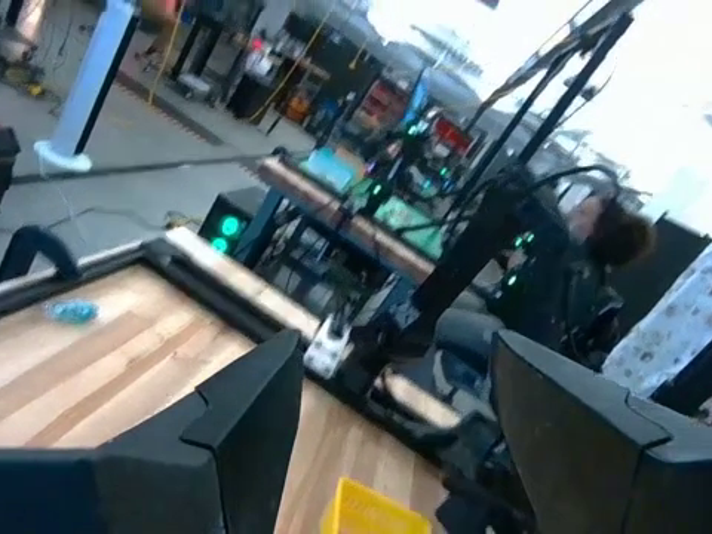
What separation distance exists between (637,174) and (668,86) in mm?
723

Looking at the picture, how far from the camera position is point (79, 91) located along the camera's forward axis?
8.749ft

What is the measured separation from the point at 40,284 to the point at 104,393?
0.162 meters

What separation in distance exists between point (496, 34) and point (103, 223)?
3.706 m

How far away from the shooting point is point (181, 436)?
2.37 inches

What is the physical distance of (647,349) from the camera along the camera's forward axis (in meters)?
3.393

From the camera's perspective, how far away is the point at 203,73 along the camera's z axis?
5.084 m

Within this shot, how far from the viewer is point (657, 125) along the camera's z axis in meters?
4.006

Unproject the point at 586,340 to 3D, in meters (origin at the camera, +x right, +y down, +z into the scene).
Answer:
(1.004, 0.320, 2.075)

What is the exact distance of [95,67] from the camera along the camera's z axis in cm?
262.1

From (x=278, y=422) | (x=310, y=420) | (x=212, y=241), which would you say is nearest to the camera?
(x=278, y=422)

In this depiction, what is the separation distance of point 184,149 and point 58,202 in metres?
1.877

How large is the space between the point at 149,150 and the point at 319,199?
2.451 m

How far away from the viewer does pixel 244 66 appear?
497.2cm

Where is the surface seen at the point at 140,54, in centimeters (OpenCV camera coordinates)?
(-224.7, -221.5, 500.0)

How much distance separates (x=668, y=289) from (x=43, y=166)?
13.722 ft

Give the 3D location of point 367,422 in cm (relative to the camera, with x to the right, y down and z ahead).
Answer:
(1.6, 22.7, 70.1)

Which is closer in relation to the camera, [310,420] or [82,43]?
[310,420]

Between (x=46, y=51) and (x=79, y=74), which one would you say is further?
(x=46, y=51)

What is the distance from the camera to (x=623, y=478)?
6.2 centimetres

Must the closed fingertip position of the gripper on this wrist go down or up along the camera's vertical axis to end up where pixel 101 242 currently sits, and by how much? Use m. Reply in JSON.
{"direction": "up", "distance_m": 0.135}

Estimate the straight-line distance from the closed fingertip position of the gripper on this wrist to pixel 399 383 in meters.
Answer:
0.760

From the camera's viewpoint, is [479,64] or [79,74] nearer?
[79,74]

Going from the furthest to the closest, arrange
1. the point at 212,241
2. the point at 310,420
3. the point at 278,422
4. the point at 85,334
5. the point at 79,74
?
1. the point at 79,74
2. the point at 212,241
3. the point at 310,420
4. the point at 85,334
5. the point at 278,422

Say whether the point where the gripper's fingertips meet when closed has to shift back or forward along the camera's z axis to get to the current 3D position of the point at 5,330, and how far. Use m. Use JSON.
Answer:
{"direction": "forward", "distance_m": 0.371}

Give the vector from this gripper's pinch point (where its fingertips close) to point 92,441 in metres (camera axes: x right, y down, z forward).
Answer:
(-0.251, 0.139, 0.326)

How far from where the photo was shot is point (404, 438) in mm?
706
